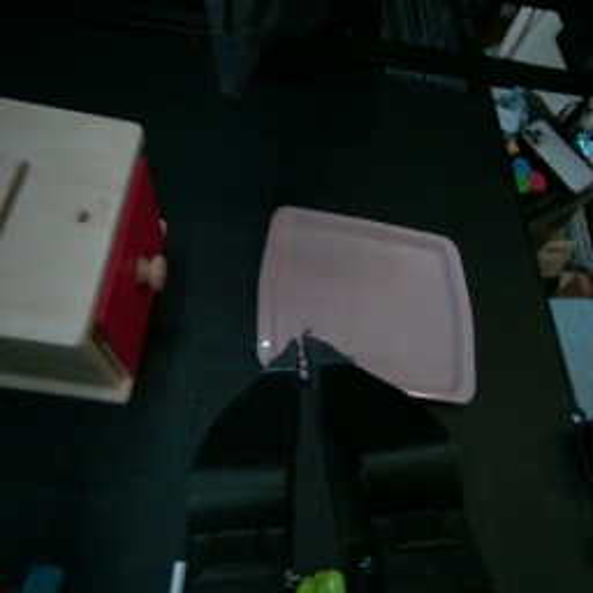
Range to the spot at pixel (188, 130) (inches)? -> ~16.5 in.
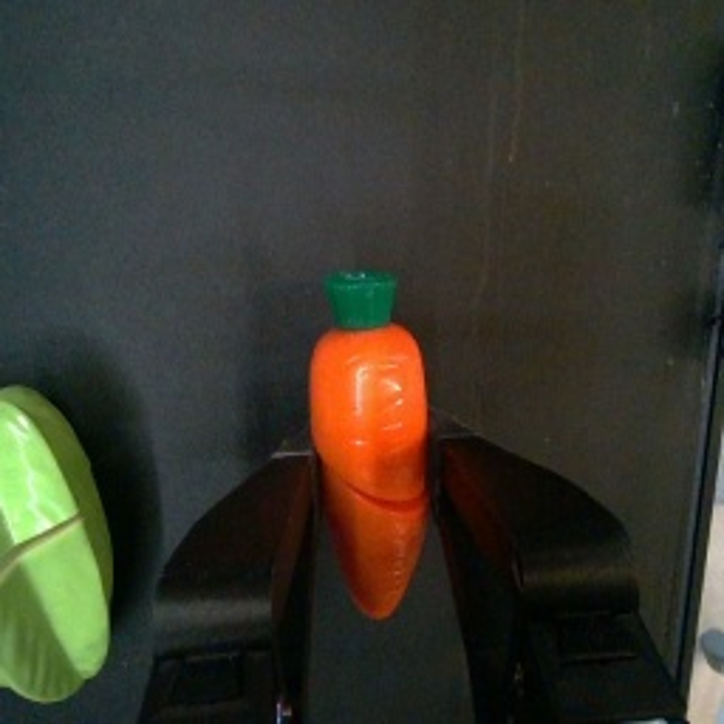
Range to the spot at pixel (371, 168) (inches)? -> ~5.9 in.
